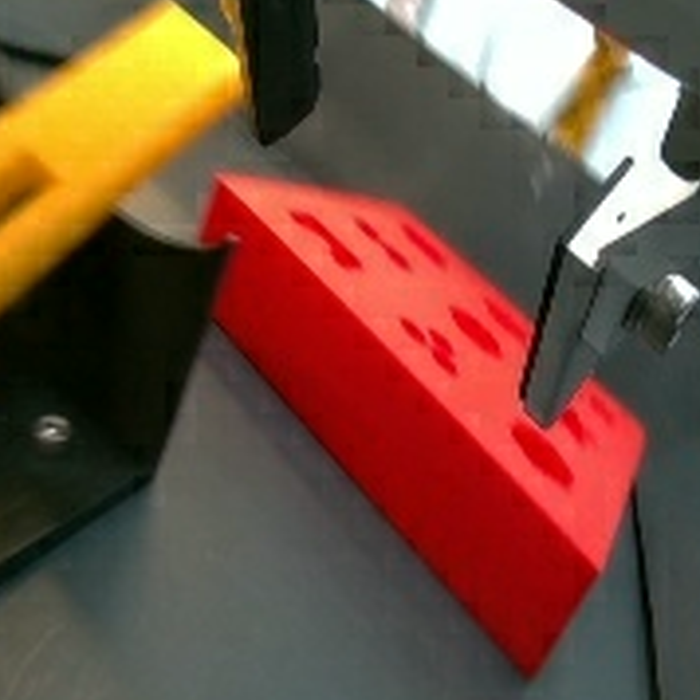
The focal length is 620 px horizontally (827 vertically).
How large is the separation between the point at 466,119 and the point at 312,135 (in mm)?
155

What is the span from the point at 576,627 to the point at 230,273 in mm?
221

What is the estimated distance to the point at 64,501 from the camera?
186 millimetres

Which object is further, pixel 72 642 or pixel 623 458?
pixel 623 458

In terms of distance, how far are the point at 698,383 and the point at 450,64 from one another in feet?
1.05

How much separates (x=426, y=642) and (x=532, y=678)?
0.05 metres

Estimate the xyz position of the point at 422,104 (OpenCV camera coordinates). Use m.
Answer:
(0.072, -0.181, 0.600)

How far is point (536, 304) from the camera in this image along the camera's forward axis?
0.57 meters

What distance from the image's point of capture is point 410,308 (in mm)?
333

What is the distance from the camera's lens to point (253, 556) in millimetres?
222

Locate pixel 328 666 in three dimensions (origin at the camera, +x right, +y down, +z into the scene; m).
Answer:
(-0.007, 0.079, 0.204)

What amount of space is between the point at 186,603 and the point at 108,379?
0.216 feet

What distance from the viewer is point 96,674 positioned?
162 mm

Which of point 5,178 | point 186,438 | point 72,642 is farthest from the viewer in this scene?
point 186,438

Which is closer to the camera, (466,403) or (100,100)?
(100,100)

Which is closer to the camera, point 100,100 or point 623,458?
point 100,100

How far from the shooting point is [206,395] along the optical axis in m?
0.28

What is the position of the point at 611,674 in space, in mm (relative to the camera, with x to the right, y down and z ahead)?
(127, 118, 290)

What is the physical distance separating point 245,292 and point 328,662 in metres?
0.15

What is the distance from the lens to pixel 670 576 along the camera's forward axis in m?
0.36

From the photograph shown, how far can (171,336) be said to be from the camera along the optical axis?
0.667 ft

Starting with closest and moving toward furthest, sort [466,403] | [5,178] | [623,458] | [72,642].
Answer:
1. [72,642]
2. [5,178]
3. [466,403]
4. [623,458]

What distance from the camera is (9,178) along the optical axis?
0.19 metres
